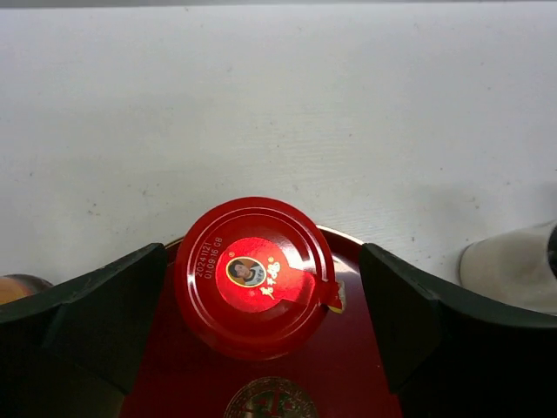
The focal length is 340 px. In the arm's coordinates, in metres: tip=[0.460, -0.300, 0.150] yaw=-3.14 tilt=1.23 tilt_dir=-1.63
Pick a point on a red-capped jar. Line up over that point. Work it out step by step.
Red-capped jar: pixel (252, 274)
Where the gripper would land: (261, 251)
Offset right in the picture: about -0.004 m
Offset up in the picture: about -0.012 m
Picture right, in the arm's axes = (cos(yaw), sin(yaw)) = (cos(-3.14), sin(-3.14)) = (-1.000, -0.002)
Picture up, in the arm's axes = (-sin(yaw), cos(yaw)) = (0.002, -1.000)
Move = offset right * picture right + offset up * picture up = -0.004 * (-1.000, -0.002) + (-0.012) * (0.002, -1.000) = (0.004, 0.012) m
Target = tip + move = (0.460, -0.300) + (0.004, 0.012) = (0.464, -0.288) m
Distance to move = sqrt(0.004^2 + 0.012^2) = 0.013 m
Lined up already (within 0.02 m)? 0.013 < 0.02, so yes
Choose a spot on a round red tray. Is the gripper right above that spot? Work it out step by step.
Round red tray: pixel (348, 366)
Where the gripper would land: (261, 251)
Offset right in the picture: about 0.084 m
Offset up in the picture: about -0.058 m
Picture right, in the arm's axes = (cos(yaw), sin(yaw)) = (cos(-3.14), sin(-3.14)) = (-1.000, -0.002)
Picture up, in the arm's axes = (-sin(yaw), cos(yaw)) = (0.002, -1.000)
Move = offset right * picture right + offset up * picture up = 0.084 * (-1.000, -0.002) + (-0.058) * (0.002, -1.000) = (-0.084, 0.058) m
Target = tip + move = (0.460, -0.300) + (-0.084, 0.058) = (0.376, -0.242) m
Distance to move = sqrt((-0.084)^2 + 0.058^2) = 0.102 m
Lined up (within 0.02 m)? 0.102 >= 0.02, so no
